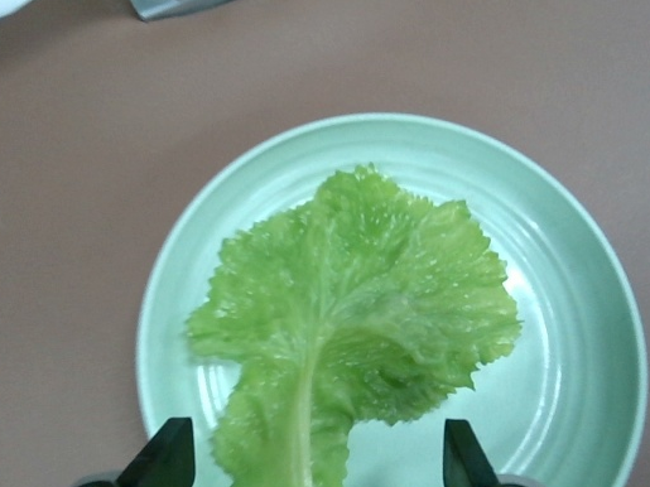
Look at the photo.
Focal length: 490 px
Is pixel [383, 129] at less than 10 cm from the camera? no
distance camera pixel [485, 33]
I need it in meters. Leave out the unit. 0.281
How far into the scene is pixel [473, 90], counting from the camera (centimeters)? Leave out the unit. 26.6
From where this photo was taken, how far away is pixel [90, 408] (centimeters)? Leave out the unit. 20.2
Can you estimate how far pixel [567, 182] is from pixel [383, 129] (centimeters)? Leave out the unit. 10.1
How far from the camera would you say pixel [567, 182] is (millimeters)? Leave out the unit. 244
